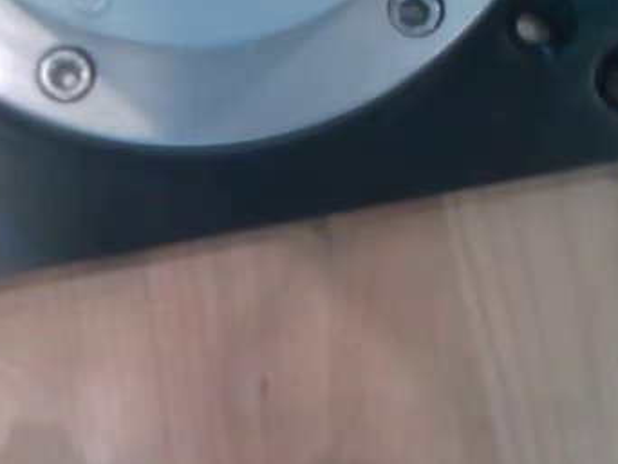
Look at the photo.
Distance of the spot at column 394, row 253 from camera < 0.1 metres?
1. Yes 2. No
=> 2. No
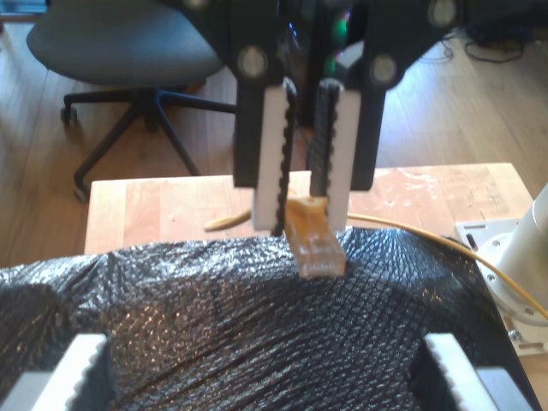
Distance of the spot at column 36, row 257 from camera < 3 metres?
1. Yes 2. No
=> 1. Yes
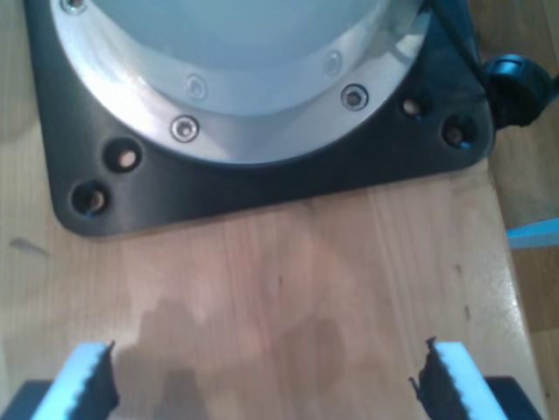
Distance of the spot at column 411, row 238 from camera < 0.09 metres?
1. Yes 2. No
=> 2. No
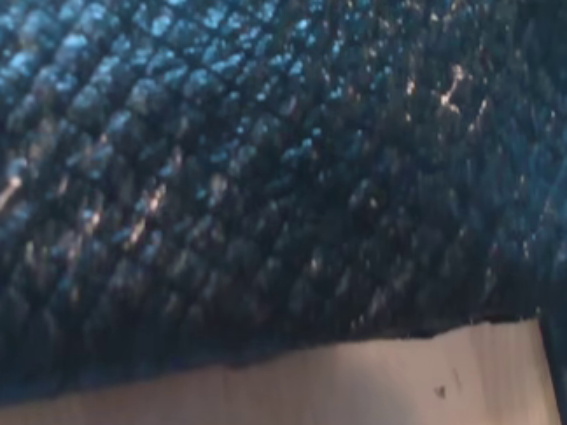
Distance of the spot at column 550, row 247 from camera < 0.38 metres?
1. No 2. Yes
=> 2. Yes
